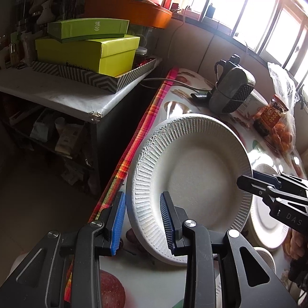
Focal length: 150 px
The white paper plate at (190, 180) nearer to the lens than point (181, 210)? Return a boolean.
False
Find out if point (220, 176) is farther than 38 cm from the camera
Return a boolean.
False
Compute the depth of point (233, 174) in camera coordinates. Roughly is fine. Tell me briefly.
I'd estimate 18 cm.
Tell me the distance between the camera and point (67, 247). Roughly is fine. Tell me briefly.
About 6 cm.
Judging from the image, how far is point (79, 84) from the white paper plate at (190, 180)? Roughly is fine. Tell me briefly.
That's roughly 29 cm.
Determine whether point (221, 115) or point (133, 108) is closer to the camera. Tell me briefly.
That's point (221, 115).
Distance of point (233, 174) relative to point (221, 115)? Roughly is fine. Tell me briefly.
approx 21 cm
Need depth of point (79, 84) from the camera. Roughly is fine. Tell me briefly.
Around 26 cm.
